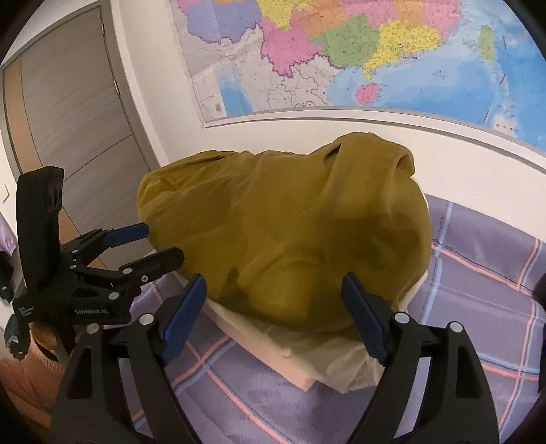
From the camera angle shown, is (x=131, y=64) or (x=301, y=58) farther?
(x=131, y=64)

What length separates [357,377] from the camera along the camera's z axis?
10.7 cm

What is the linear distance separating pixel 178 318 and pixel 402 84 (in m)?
0.294

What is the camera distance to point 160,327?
67 mm

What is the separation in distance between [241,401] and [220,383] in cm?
2.8

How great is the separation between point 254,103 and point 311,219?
0.338 meters

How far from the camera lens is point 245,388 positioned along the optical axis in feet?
0.494

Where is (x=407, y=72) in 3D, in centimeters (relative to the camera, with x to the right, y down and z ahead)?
(15.2, -16.9, 16.2)

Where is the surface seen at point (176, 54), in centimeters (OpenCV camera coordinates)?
(-28.4, -49.1, 44.0)

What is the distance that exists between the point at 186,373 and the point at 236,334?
7.9cm

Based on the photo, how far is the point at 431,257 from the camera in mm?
204

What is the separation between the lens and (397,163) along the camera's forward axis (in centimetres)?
16.2

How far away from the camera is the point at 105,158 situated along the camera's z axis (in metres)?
0.885

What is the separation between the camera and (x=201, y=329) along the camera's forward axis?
0.212m

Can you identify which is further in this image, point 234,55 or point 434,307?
point 234,55

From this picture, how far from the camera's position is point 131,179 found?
103.3 cm

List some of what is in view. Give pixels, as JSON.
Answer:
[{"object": "purple plaid bedsheet", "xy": [478, 273]}, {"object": "grey wooden door", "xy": [68, 120]}]

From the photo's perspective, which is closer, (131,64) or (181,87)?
(181,87)
